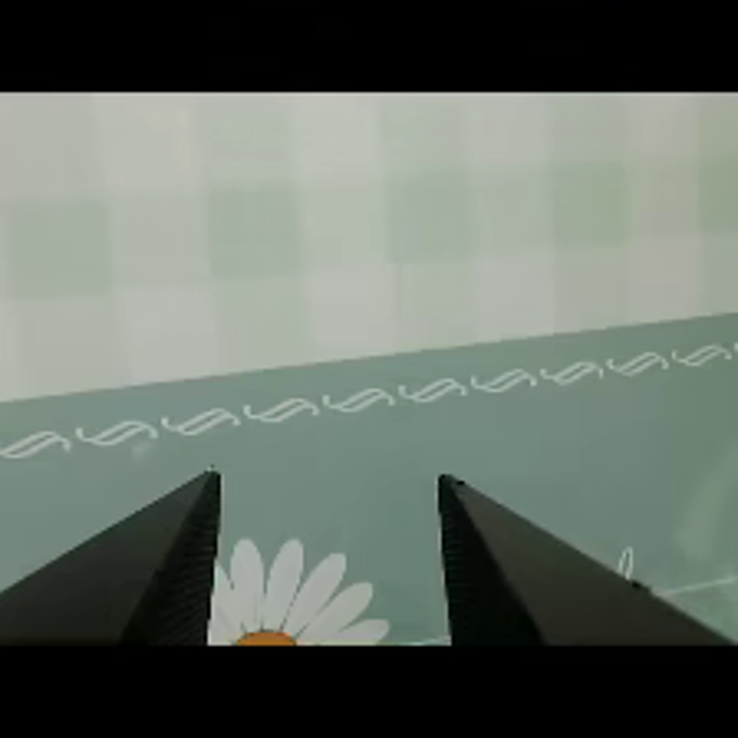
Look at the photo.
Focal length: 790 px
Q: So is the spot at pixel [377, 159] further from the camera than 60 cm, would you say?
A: no
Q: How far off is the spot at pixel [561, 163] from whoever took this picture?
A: 36.6 cm
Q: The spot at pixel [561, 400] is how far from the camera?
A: 37.5 cm
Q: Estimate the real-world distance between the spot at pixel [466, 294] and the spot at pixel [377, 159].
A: 7.2 cm
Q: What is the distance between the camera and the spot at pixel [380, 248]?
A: 35.0 cm
